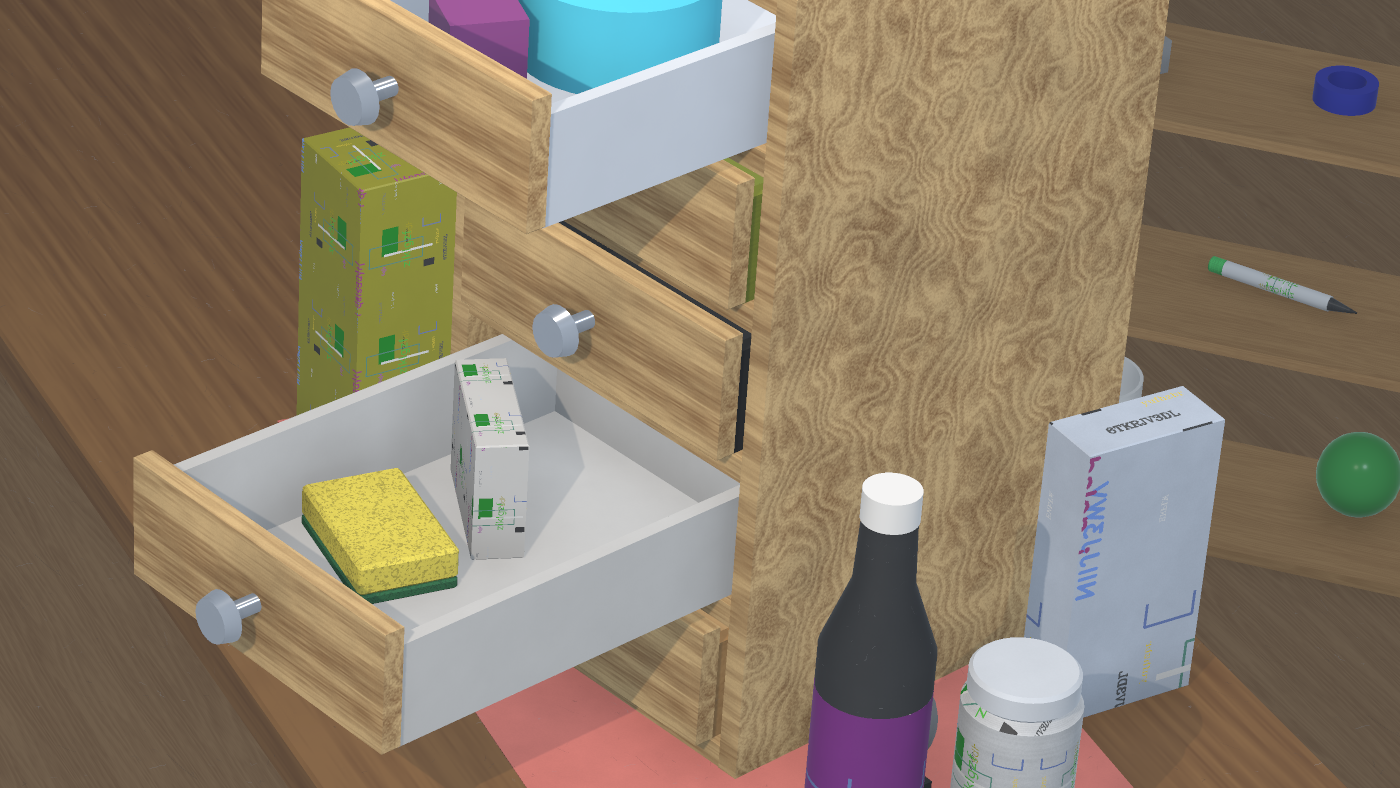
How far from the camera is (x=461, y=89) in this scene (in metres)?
2.203

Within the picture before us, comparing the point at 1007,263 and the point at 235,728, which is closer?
the point at 1007,263

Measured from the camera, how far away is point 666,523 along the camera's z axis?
2.378 metres

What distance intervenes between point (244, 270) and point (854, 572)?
70.7 cm

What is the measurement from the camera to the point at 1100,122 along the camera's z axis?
8.019 feet

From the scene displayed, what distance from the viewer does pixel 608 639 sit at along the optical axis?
238.0 centimetres

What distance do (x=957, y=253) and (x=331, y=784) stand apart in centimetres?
42.7

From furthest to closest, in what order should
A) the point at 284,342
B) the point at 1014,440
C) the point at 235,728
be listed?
the point at 235,728, the point at 284,342, the point at 1014,440

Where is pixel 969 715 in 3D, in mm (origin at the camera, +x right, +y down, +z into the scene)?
(135, 161, 2345)

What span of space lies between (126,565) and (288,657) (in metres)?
1.540

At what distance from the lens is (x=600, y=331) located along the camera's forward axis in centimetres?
241.4

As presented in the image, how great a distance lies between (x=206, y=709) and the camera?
3.676m

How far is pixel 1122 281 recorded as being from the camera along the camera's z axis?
252.0cm

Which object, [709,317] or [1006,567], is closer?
[709,317]

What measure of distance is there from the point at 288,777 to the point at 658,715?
19.8 cm

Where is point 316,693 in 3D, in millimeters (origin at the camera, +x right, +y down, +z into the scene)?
(-189, 148, 2318)

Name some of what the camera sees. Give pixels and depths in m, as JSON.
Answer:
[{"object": "jar", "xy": [1019, 717], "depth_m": 2.329}, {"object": "bottle", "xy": [876, 655], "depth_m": 2.309}]

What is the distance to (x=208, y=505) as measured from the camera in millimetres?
2342
